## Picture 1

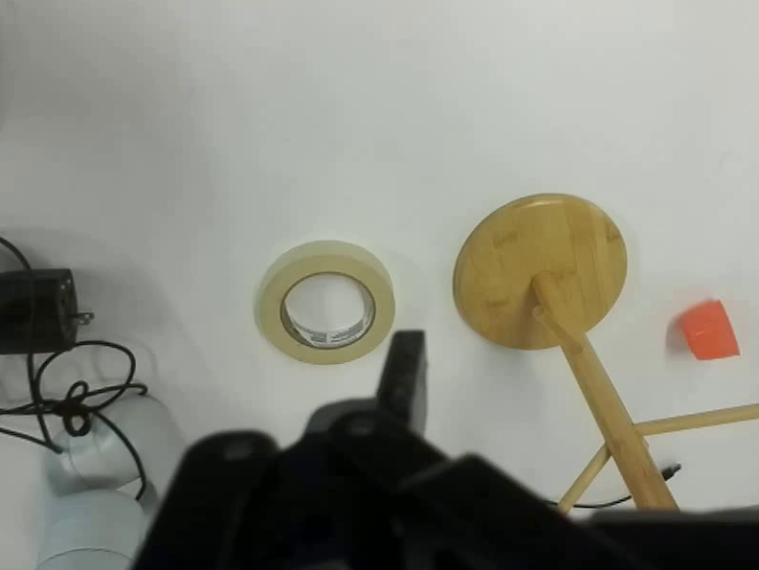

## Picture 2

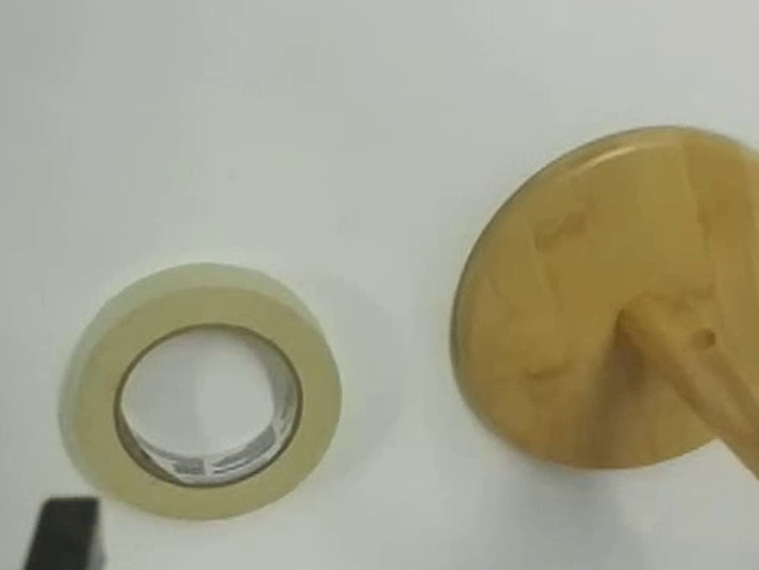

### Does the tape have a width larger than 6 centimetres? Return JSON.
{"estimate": true}

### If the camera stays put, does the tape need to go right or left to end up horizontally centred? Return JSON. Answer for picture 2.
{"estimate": "right"}

